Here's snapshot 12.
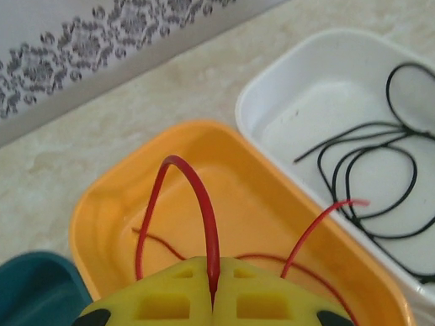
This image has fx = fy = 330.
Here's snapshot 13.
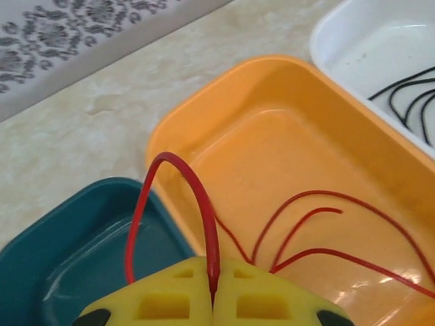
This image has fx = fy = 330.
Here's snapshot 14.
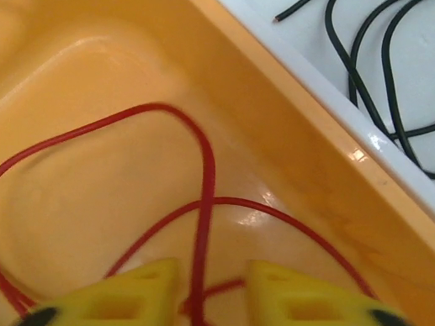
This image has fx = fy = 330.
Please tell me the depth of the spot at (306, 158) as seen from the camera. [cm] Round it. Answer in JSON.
{"estimate_cm": 11}
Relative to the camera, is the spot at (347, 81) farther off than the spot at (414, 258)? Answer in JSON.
{"estimate": true}
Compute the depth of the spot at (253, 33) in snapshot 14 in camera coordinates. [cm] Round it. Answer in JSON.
{"estimate_cm": 9}
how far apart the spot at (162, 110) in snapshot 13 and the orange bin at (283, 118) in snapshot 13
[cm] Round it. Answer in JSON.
{"estimate_cm": 14}
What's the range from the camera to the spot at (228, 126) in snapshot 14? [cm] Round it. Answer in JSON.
{"estimate_cm": 15}
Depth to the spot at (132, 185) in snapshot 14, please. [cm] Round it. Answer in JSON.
{"estimate_cm": 15}
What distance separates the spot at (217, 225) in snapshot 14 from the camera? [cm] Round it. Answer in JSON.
{"estimate_cm": 15}
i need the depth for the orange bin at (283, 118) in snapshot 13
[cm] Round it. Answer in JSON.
{"estimate_cm": 33}
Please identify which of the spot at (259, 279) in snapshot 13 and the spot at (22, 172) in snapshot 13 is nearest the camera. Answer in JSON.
{"estimate": "spot at (259, 279) in snapshot 13"}
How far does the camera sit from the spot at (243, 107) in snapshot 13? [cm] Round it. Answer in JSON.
{"estimate_cm": 32}
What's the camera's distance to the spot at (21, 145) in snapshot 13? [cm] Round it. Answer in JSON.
{"estimate_cm": 39}
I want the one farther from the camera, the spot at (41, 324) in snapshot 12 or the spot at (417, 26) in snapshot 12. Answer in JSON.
{"estimate": "spot at (417, 26) in snapshot 12"}
